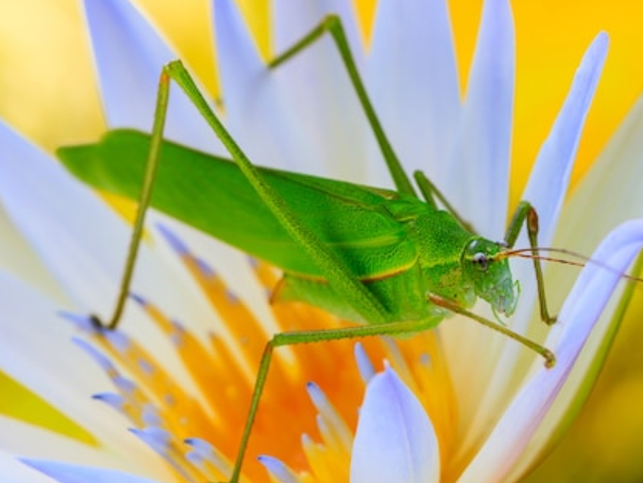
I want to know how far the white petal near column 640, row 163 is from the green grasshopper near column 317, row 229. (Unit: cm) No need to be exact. 3 centimeters
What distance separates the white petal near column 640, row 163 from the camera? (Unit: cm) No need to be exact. 13 centimeters
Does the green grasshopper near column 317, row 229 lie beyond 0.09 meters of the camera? yes
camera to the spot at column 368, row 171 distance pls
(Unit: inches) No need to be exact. 6 inches
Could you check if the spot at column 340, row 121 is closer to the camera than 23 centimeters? yes
